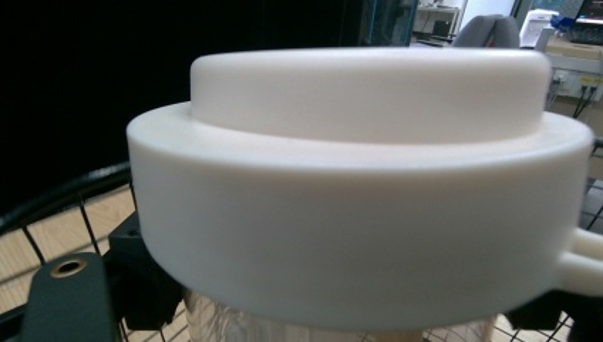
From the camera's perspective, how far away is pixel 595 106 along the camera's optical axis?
1.049 metres

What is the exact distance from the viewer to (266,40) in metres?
1.264

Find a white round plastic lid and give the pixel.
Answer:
(356,185)

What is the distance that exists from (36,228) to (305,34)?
1.114m

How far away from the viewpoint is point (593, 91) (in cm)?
102.8

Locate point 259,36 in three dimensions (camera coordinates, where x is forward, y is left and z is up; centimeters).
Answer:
(126.0, 16.8, 54.8)

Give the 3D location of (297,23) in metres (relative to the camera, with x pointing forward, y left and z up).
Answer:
(1.197, 0.011, 0.570)

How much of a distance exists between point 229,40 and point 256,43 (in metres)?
0.114

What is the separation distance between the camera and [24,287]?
0.782 ft

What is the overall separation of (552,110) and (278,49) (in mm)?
1059

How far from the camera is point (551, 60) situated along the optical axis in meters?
1.054

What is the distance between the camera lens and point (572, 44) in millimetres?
1122

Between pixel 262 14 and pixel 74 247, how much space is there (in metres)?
1.170

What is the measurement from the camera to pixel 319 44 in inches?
46.58

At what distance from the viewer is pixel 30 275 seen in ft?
0.814
